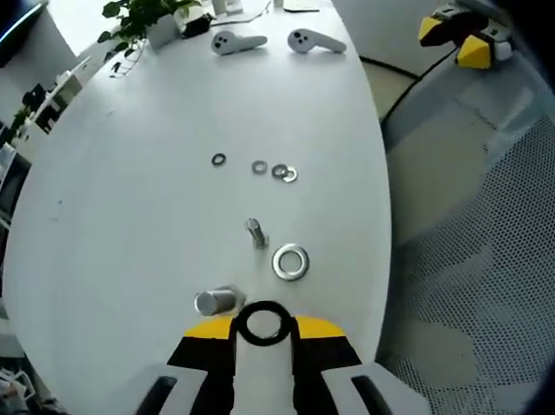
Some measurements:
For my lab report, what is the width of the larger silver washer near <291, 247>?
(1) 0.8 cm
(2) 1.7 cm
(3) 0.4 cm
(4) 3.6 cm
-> (4) 3.6 cm
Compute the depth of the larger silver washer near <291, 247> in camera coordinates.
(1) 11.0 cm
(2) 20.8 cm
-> (2) 20.8 cm
